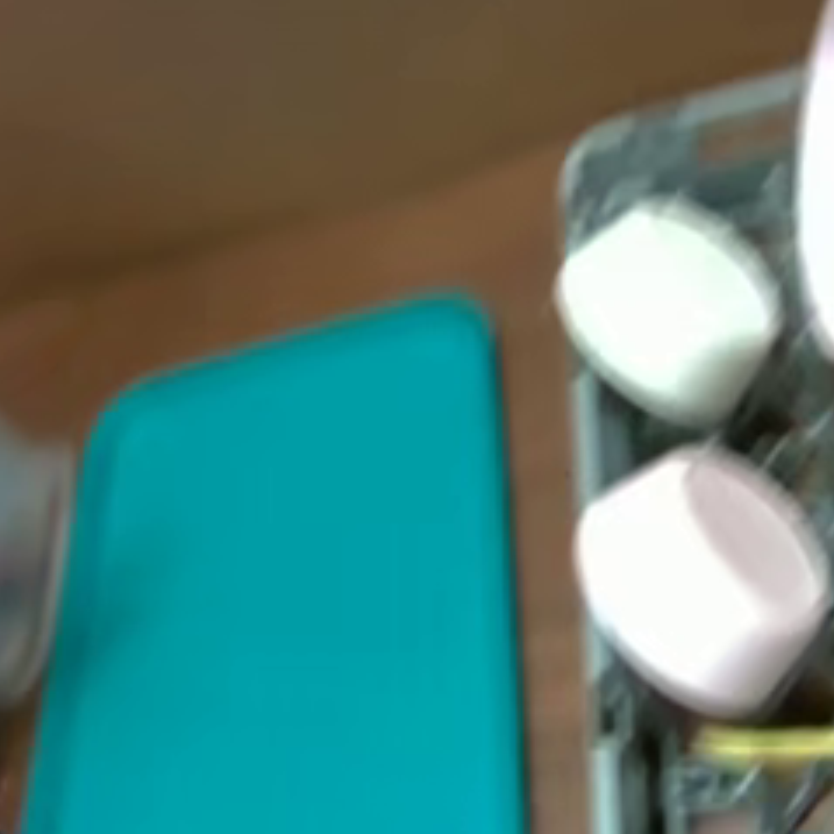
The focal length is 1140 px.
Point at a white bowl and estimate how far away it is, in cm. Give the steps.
Position in the image: (699, 563)
Opposite edges: (608, 494), (796, 655)
Apparent span = √((796 - 608)² + (655 - 494)²) = 248 px
Real span ≈ 10.3 cm
Depth = focal length · real span / apparent span = 1140 · 10.3 / 248 = 47.3 cm
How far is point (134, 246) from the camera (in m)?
0.87
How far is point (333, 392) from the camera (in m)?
0.75
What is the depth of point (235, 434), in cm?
76.0
